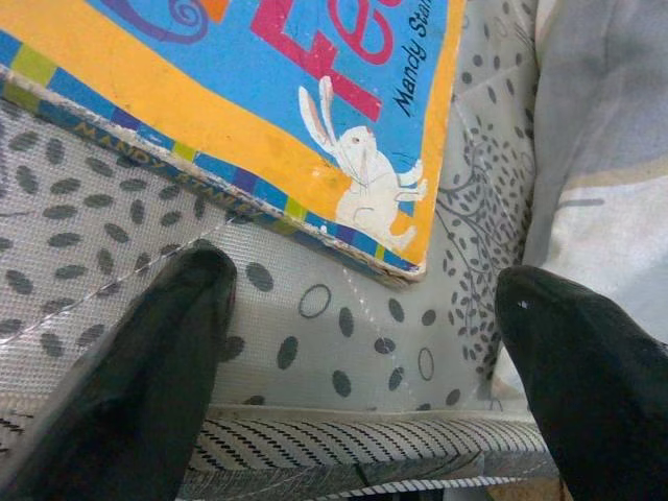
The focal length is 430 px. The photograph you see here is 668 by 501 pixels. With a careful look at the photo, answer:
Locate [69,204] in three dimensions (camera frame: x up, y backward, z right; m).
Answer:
(0.009, -0.086, -0.055)

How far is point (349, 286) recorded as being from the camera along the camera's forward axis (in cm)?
12.3

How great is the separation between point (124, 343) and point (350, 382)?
0.235ft

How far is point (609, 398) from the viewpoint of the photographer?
0.06 meters

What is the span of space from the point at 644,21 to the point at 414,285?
150 millimetres

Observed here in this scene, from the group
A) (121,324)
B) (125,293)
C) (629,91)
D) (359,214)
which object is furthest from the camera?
(629,91)

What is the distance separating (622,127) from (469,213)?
75 millimetres

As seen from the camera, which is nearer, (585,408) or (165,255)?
(585,408)

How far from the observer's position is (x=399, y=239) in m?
0.14

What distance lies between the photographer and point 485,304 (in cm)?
16.6

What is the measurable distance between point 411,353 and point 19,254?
10.6cm

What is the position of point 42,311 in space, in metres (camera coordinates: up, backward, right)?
(-0.012, -0.081, -0.057)

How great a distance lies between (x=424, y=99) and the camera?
15.2cm

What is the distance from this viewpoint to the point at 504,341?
0.10m

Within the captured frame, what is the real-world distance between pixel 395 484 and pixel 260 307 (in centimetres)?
6.6

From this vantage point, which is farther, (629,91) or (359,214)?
(629,91)

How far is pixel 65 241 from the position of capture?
8.5 cm

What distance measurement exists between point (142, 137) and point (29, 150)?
20 millimetres

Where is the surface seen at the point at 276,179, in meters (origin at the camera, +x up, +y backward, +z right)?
(0.018, -0.110, -0.016)

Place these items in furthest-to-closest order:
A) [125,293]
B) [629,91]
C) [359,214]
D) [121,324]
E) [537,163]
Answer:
[537,163]
[629,91]
[359,214]
[125,293]
[121,324]

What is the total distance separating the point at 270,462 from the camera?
9.8cm

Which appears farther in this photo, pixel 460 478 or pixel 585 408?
pixel 460 478

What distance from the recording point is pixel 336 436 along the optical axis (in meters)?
0.11
